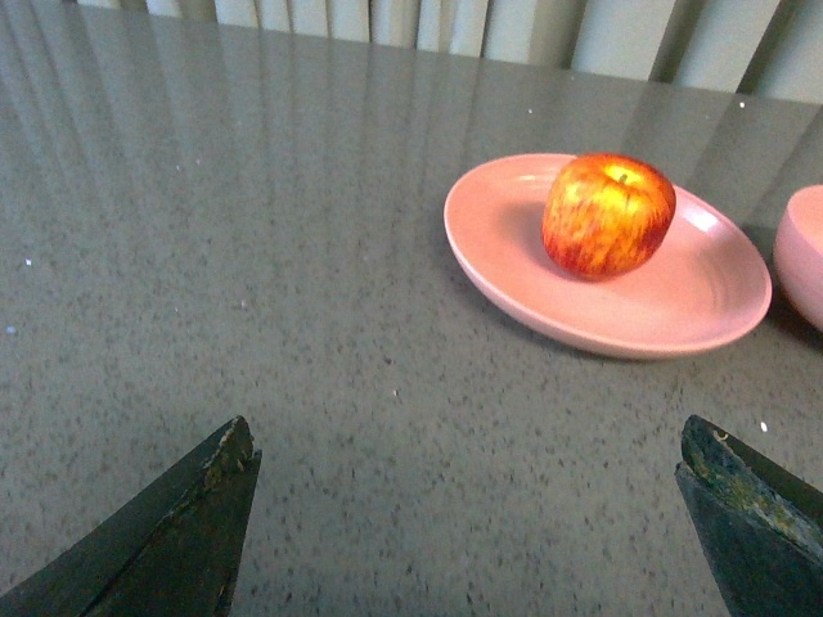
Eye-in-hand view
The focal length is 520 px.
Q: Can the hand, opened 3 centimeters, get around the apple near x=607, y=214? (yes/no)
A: no
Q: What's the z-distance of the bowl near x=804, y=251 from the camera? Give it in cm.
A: 27.7
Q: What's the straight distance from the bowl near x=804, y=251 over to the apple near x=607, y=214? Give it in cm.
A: 11.3
